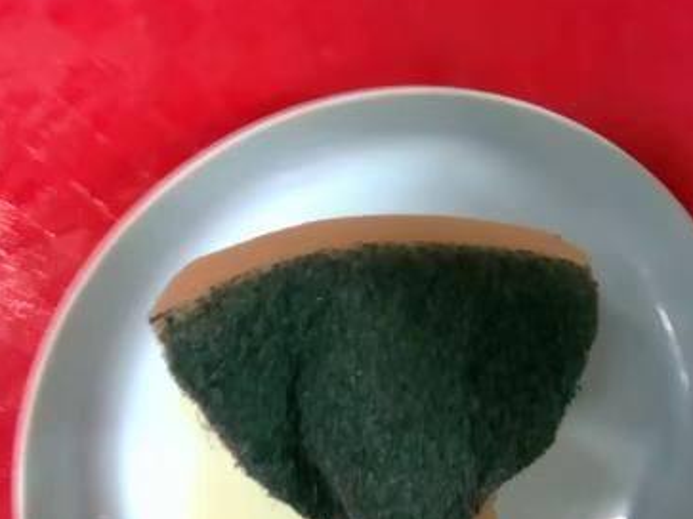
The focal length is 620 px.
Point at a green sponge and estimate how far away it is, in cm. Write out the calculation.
Position in the image: (375, 359)
Opposite edges: (280, 263), (532, 462)
Size in the image = sqrt((532 - 280)^2 + (462 - 263)^2) = 321 px
True size ≈ 4.1 cm
Distance = focal length * true size / size in the image = 620 * 4.1 / 321 = 7.9 cm
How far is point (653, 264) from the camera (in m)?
0.171
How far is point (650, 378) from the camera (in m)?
0.183
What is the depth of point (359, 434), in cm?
7.7
